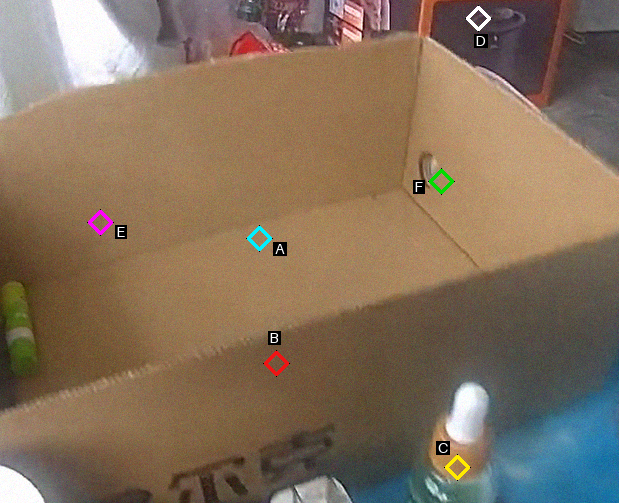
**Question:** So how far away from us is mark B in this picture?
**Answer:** Its depth is about 9.5 inches.

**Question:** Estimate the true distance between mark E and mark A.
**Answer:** It's about 4.0 inches.

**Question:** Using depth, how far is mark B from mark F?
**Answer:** 9.4 inches or so.

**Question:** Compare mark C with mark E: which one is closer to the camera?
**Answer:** That would be mark C.

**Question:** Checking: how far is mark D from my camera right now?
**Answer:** Approximately 60.1 inches.

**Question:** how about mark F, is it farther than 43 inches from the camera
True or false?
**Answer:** False

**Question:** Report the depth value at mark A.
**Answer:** Close to 18.1 inches.

